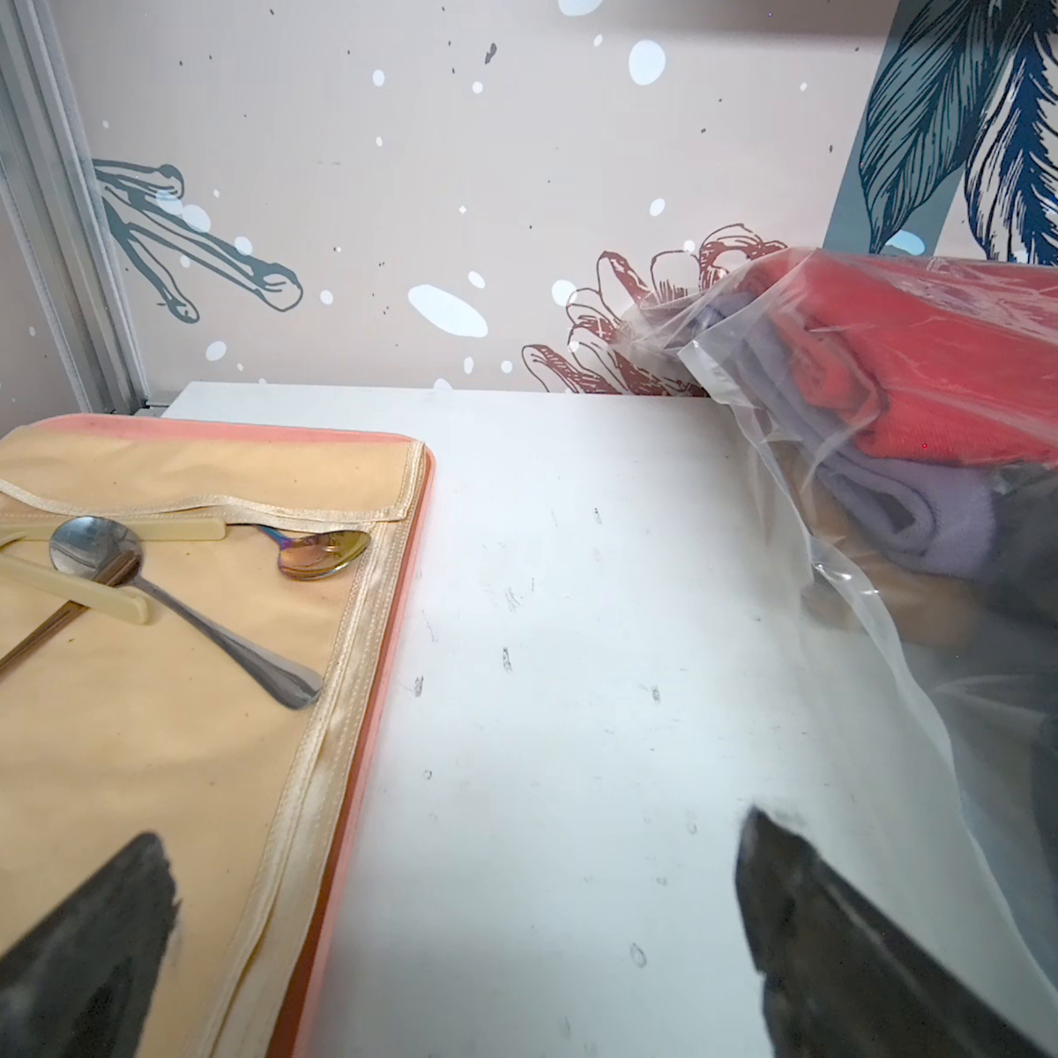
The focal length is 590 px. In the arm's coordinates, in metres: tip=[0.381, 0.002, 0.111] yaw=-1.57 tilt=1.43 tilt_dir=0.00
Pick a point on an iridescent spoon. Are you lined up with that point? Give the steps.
Iridescent spoon: pixel (311, 556)
Going straight down, the gripper lands: below the picture
Error right in the picture: about -0.071 m
Error up in the picture: about 0.184 m
Picture right, in the arm's axes = (cos(yaw), sin(yaw)) = (cos(-1.57), sin(-1.57)) = (0.001, -1.000)
Picture up, in the arm's axes = (-sin(yaw), cos(yaw)) = (1.000, 0.001)
Move = error right * picture right + error up * picture up = -0.071 * (0.001, -1.000) + 0.184 * (1.000, 0.001) = (0.184, 0.071) m
Target = tip + move = (0.381, 0.002) + (0.184, 0.071) = (0.565, 0.073) m
Length of the move = sqrt(0.184^2 + 0.071^2) = 0.197 m
Lined up (within 0.02 m)? 0.197 >= 0.02, so no
